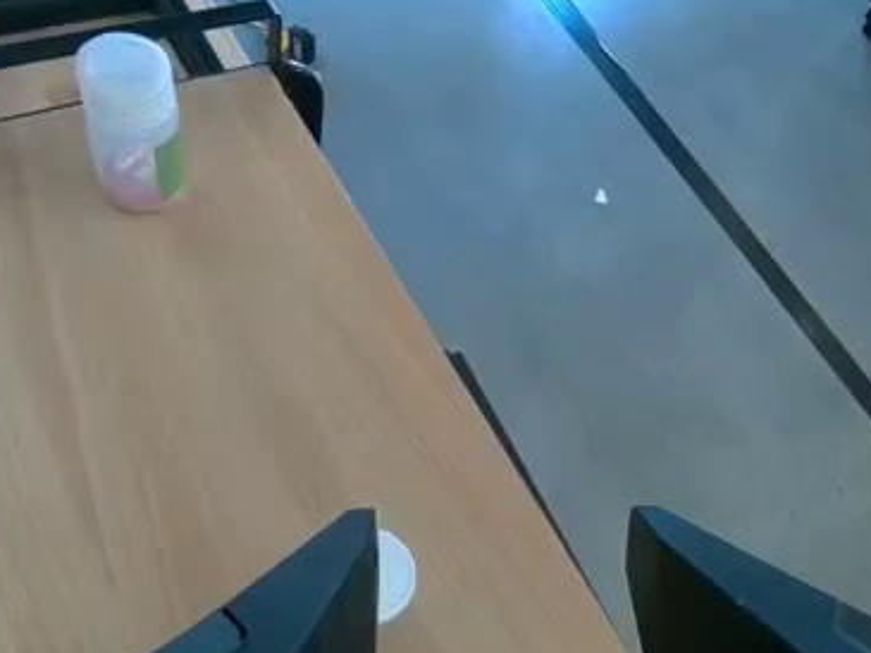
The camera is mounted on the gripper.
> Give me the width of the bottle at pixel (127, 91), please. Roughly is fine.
Approx. 35 millimetres
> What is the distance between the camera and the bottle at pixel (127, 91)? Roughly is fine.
Approx. 276 millimetres
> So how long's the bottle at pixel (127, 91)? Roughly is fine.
Approx. 65 millimetres
